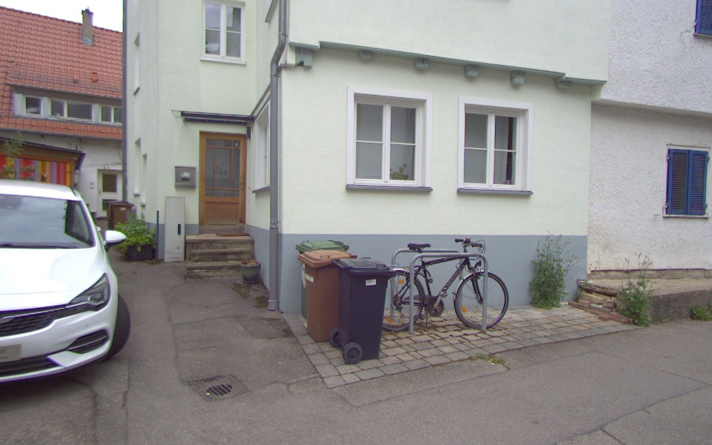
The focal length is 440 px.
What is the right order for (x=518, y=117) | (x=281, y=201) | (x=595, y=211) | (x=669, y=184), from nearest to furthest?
(x=281, y=201)
(x=518, y=117)
(x=595, y=211)
(x=669, y=184)

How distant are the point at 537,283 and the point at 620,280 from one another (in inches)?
57.1

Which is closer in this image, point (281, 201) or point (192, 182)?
point (281, 201)

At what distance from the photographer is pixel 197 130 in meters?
8.63

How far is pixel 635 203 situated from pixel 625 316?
88.7 inches

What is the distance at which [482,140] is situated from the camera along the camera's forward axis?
6.57m

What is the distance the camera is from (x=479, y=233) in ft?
21.4

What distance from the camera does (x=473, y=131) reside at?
6954mm

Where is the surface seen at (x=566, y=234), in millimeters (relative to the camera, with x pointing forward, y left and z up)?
(6999, -3226, -181)

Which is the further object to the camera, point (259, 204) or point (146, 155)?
point (146, 155)

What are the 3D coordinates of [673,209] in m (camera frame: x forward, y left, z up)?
(7.84, -5.38, 0.21)

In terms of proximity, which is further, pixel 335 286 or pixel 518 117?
pixel 518 117

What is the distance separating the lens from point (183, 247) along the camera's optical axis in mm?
7636

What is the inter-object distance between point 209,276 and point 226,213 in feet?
7.27

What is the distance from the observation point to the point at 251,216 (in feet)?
25.6

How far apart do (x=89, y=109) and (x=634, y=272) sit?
19354mm

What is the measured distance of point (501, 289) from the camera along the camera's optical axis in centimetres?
552

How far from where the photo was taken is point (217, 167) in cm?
1040

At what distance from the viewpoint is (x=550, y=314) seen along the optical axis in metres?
6.24

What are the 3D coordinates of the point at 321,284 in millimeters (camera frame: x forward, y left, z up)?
(4578, 369, -612)

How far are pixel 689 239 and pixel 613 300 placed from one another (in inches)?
107

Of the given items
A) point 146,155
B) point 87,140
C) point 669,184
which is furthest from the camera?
point 87,140

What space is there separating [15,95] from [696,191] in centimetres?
2103
